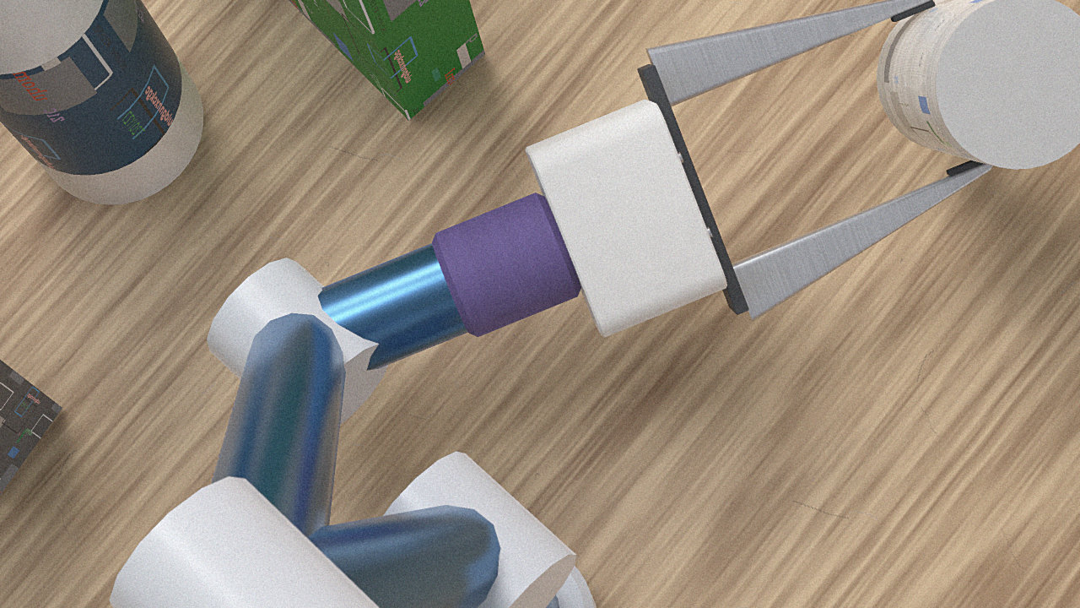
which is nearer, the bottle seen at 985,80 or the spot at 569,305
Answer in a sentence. Comparing the bottle seen at 985,80 and the spot at 569,305, the smaller distance from the camera belongs to the bottle seen at 985,80.
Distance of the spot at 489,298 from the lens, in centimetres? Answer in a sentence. The scene depth at the spot at 489,298 is 79.7 cm.
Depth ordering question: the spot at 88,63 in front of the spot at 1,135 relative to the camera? Yes
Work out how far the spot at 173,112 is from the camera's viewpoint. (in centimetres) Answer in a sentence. The camera's distance to the spot at 173,112 comes out to 93.4 cm.
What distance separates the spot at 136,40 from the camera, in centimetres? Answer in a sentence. The distance between the lens and the spot at 136,40 is 87.3 cm.
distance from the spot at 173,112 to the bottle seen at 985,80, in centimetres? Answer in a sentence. The real-world distance between the spot at 173,112 and the bottle seen at 985,80 is approximately 40.1 cm.
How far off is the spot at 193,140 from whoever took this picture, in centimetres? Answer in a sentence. Measured from the camera, the spot at 193,140 is 96.8 cm away.
